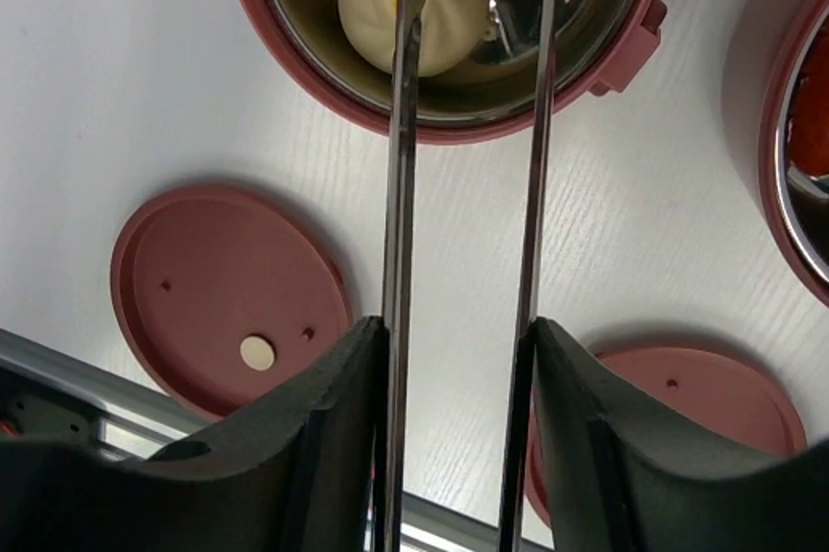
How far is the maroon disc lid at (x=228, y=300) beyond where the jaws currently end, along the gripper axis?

Something like 11.9 centimetres.

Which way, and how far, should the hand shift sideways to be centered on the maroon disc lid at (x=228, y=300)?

Maybe 12.7 centimetres left.

